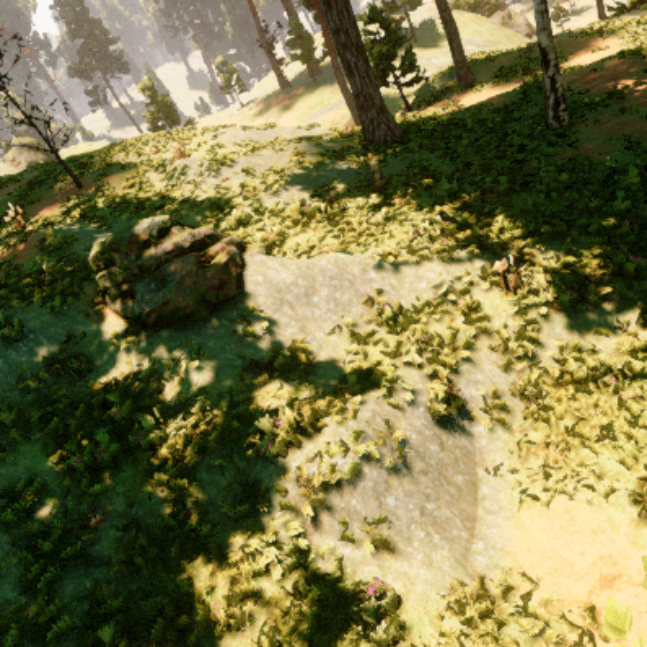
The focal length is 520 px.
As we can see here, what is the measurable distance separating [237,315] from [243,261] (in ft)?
4.41

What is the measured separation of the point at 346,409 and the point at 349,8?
13472 millimetres

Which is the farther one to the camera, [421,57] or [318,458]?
[421,57]

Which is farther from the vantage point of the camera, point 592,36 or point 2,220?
point 592,36

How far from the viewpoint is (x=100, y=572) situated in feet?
24.5

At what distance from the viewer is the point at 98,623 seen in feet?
22.2

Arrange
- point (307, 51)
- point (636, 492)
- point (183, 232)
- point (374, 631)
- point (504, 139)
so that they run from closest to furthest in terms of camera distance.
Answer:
point (374, 631)
point (636, 492)
point (183, 232)
point (504, 139)
point (307, 51)

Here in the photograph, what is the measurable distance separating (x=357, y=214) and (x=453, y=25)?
1678 cm

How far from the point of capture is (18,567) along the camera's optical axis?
7.27 meters

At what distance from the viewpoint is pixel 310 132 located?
2190 centimetres

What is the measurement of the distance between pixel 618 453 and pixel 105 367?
8.72 meters

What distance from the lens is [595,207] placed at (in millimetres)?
11687

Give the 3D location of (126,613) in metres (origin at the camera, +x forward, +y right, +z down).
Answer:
(7.03, -2.59, 3.72)

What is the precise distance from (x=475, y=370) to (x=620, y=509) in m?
2.86

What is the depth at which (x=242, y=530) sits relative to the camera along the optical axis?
7.81 meters

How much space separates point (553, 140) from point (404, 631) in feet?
44.1

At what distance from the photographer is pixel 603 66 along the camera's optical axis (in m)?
18.4

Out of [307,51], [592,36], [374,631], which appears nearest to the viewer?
[374,631]

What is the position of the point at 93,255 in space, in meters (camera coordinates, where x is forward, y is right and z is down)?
(9.74, -4.48, -1.36)

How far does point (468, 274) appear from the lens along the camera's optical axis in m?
10.7

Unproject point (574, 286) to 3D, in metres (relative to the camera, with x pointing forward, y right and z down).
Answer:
(10.04, 4.62, -0.76)

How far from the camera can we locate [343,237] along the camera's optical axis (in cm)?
1248

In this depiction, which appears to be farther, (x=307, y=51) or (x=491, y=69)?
(x=307, y=51)
